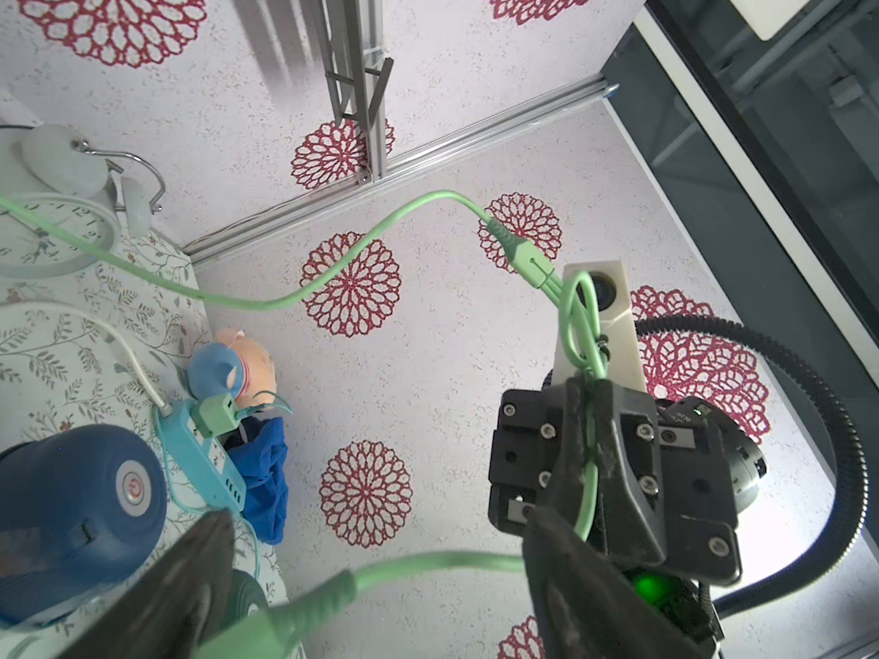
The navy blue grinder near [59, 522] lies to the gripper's left.
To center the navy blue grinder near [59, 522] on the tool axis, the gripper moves 15cm left and 8cm down.
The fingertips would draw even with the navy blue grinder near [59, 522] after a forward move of 6cm.
